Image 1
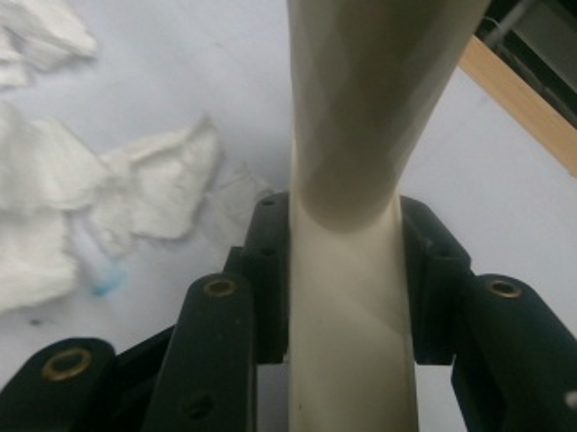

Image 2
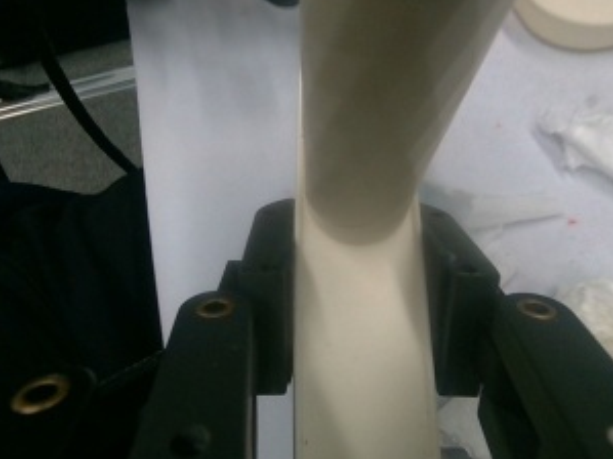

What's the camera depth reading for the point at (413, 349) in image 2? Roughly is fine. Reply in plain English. I'd say 3 inches.
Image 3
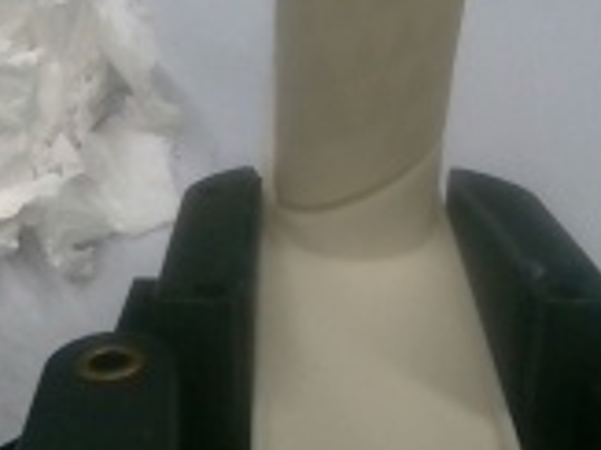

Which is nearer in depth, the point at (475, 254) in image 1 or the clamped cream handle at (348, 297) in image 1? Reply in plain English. The clamped cream handle at (348, 297) in image 1 is nearer.
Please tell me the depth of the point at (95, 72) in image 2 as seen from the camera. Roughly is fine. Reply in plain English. The depth is 49 inches.
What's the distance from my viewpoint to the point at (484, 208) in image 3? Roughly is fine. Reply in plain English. Roughly 4 inches from the viewpoint.
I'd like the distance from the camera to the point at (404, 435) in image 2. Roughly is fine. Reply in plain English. 3 inches.
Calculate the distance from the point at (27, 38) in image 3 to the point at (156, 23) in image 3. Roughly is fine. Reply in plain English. They're about 3 inches apart.
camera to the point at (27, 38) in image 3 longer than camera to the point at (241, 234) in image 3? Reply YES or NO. YES
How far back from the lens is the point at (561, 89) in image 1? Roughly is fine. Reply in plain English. The point at (561, 89) in image 1 sits about 51 inches away.
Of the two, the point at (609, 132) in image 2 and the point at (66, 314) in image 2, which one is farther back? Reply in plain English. The point at (66, 314) in image 2.
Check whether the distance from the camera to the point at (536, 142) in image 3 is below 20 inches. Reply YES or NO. YES
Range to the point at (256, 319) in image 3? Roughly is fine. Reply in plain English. That's 3 inches.
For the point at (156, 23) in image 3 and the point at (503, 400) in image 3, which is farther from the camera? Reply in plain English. The point at (156, 23) in image 3 is farther.
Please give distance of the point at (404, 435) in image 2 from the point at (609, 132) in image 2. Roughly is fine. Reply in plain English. ~8 inches
